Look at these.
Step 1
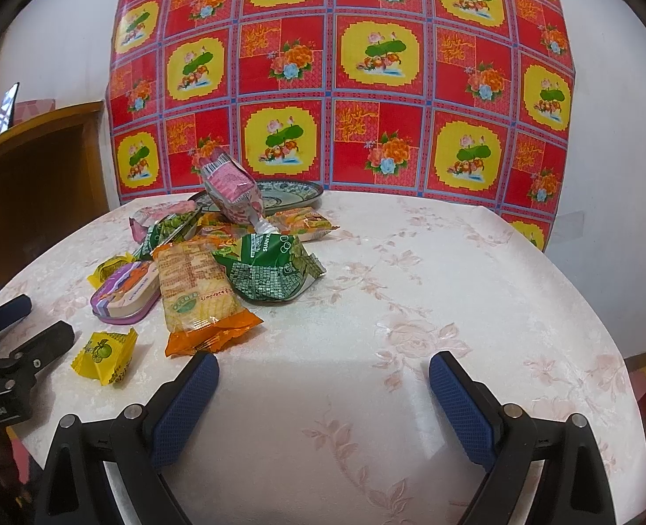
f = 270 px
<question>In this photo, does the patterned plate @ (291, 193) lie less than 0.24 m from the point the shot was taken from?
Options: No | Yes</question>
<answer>No</answer>
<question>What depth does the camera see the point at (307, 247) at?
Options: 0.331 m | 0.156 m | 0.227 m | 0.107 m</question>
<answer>0.227 m</answer>
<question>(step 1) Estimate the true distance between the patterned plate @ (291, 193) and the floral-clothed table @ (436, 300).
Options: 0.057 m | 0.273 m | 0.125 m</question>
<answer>0.273 m</answer>
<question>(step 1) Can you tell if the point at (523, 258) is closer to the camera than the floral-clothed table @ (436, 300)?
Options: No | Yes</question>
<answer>No</answer>
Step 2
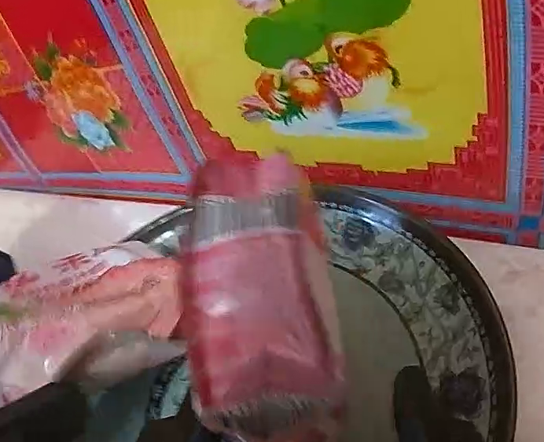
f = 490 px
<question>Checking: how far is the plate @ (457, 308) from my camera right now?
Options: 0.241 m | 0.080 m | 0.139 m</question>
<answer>0.139 m</answer>
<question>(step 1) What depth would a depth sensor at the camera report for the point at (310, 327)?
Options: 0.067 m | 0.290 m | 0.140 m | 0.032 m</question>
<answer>0.140 m</answer>
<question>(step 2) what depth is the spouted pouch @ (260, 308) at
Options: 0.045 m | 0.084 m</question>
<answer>0.084 m</answer>
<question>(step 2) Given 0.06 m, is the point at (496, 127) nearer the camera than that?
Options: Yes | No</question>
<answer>No</answer>
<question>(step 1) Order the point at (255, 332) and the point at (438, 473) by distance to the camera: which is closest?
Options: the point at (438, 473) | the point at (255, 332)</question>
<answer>the point at (438, 473)</answer>
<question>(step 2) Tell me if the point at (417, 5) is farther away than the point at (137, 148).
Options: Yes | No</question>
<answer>No</answer>
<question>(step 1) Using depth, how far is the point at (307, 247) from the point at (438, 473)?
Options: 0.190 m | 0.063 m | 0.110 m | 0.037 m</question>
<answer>0.190 m</answer>
